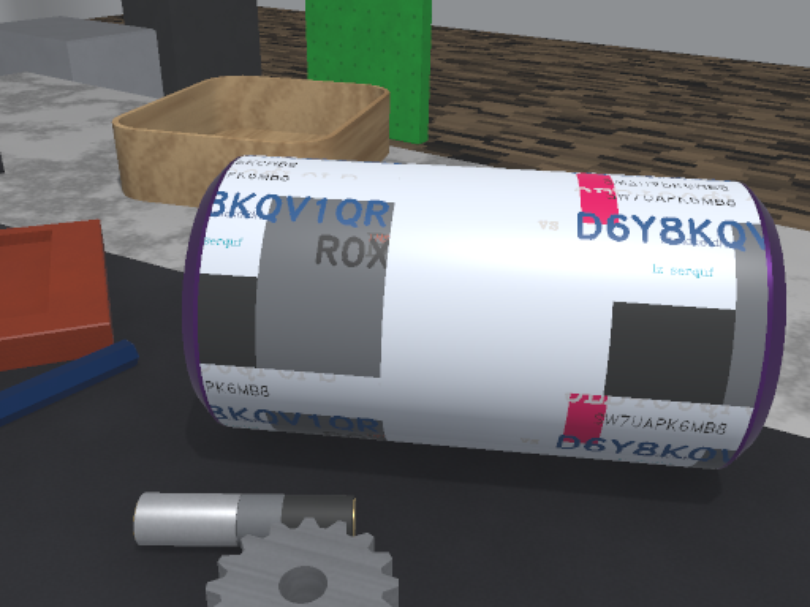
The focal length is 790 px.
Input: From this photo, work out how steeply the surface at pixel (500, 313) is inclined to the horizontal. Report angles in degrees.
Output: 66 degrees
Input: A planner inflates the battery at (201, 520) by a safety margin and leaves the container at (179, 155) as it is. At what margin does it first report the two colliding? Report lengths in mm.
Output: 182 millimeters
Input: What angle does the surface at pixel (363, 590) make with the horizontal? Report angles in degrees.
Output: 0 degrees
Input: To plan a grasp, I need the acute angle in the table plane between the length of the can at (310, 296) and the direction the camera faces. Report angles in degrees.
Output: 84 degrees
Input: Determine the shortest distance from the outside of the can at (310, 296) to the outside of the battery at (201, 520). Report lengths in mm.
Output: 15 millimeters
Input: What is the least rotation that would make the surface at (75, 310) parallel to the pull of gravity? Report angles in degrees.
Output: 90 degrees
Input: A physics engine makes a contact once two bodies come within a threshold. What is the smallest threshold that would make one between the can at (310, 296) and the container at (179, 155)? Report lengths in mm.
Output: 105 millimeters
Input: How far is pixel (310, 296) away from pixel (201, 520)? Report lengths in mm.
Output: 50 millimeters
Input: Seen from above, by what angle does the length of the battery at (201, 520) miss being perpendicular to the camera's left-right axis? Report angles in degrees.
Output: 89 degrees
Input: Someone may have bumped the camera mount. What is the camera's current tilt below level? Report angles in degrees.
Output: 27 degrees
